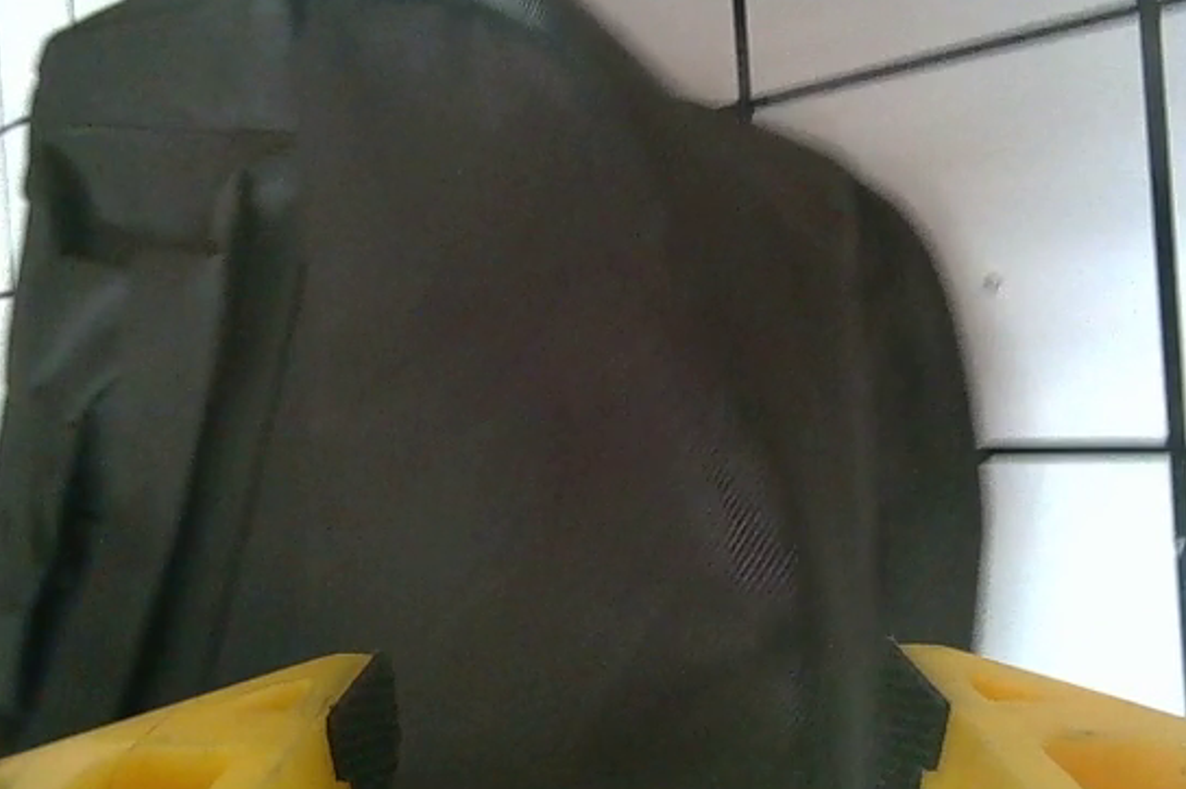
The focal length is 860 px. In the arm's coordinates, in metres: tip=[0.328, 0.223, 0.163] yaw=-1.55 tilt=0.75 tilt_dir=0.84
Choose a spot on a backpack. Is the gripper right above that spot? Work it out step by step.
Backpack: pixel (443, 347)
Going straight down, the gripper lands at: (958, 522)
Offset right in the picture ≈ -0.144 m
Offset up in the picture ≈ 0.049 m
Picture right, in the arm's axes = (cos(yaw), sin(yaw)) = (cos(-1.55), sin(-1.55)) = (0.021, -1.000)
Picture up, in the arm's axes = (-sin(yaw), cos(yaw)) = (1.000, 0.021)
Move = offset right × picture right + offset up × picture up = -0.144 × (0.021, -1.000) + 0.049 × (1.000, 0.021) = (0.046, 0.145) m
Goal = tip + move = (0.328, 0.223) + (0.046, 0.145) = (0.374, 0.368) m
Distance to move = √(0.046² + 0.145²) = 0.152 m
Lined up (within 0.02 m)? 0.152 ≥ 0.02, so no
